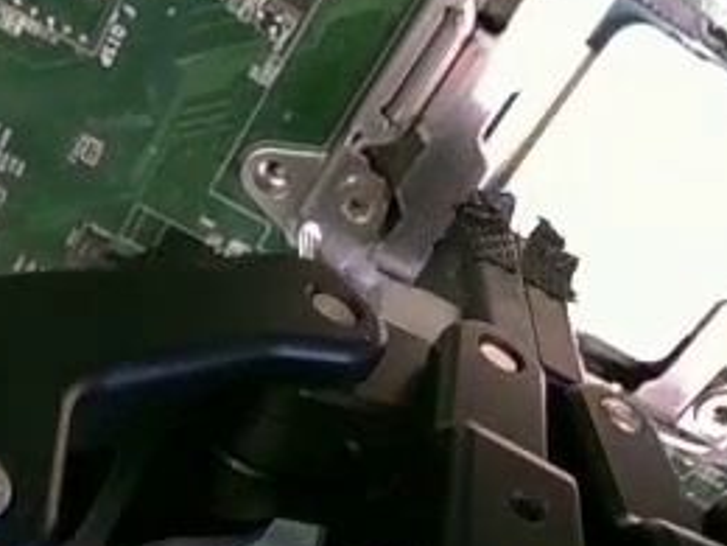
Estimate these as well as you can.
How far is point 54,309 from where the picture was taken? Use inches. Looks like 3.7 in.
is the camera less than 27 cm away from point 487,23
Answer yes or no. Yes
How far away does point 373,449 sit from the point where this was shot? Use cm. Around 11.0 cm.
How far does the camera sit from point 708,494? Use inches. 7.6 in.
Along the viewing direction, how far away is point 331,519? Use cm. Maybe 11.0 cm.
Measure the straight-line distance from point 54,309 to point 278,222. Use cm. It's about 8.1 cm.
